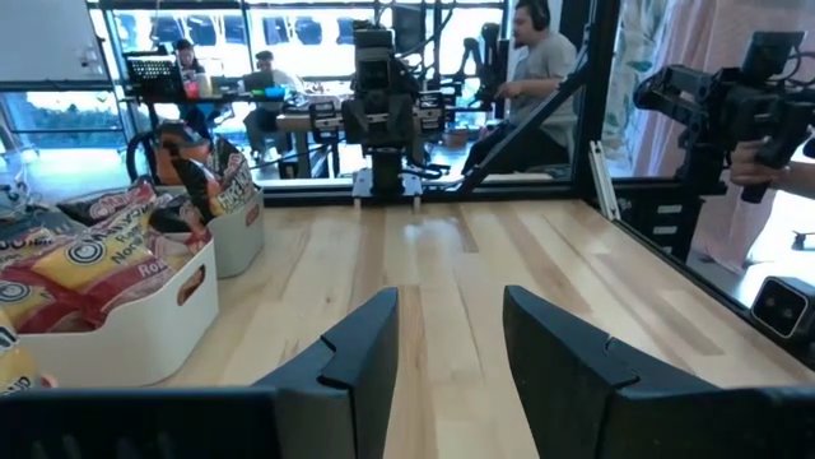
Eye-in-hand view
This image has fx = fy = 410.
Measured against the claw, the white bin seen at <131, 352> lies left.
The fingertips would draw level with the white bin seen at <131, 352> after a forward move of 17cm.
For pointing at the white bin seen at <131, 352>, the required shift in the wrist image is down.
